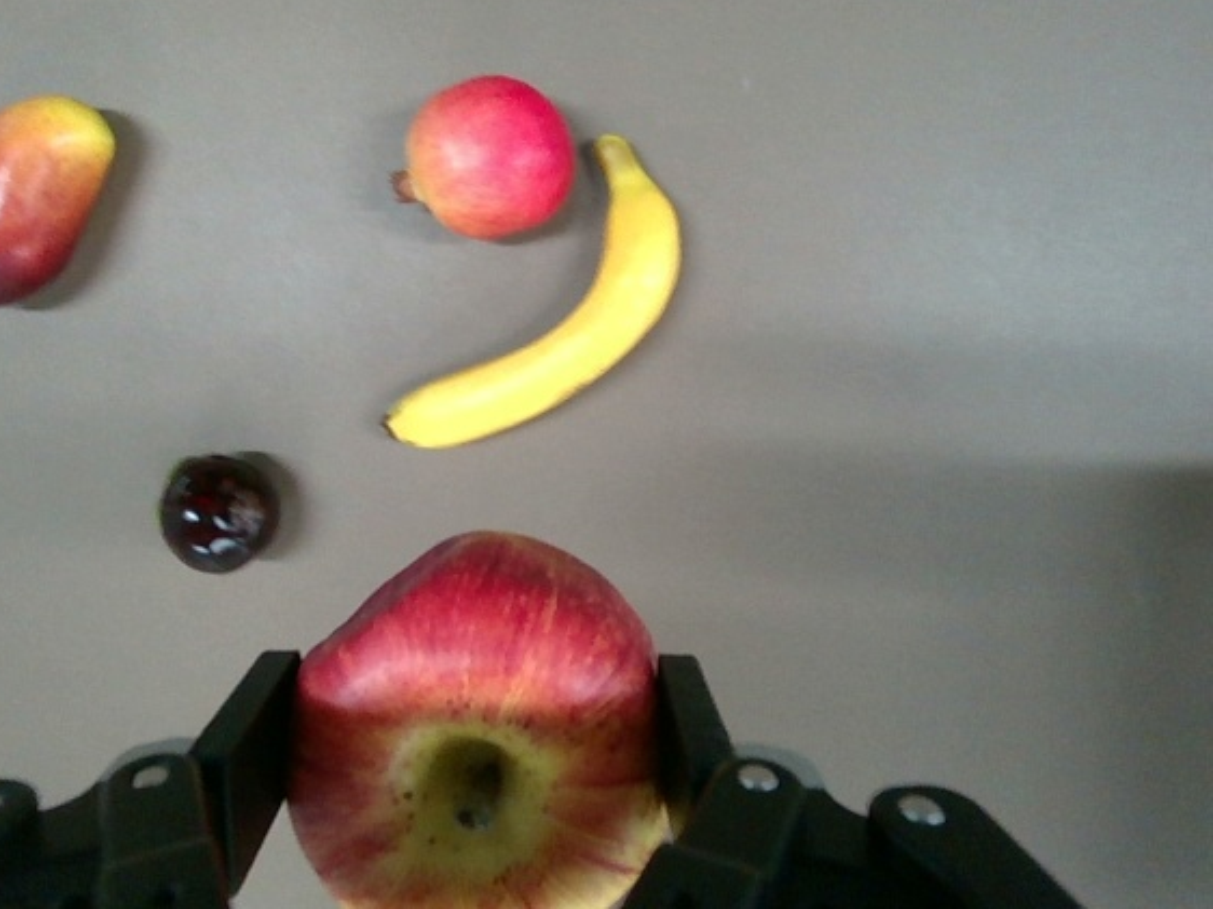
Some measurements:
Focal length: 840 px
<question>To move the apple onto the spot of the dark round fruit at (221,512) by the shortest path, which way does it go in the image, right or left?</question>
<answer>left</answer>
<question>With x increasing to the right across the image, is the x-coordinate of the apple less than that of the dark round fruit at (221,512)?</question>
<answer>no</answer>
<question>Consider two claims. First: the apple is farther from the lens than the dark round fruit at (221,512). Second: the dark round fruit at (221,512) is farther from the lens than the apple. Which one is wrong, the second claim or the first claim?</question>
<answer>the first claim</answer>
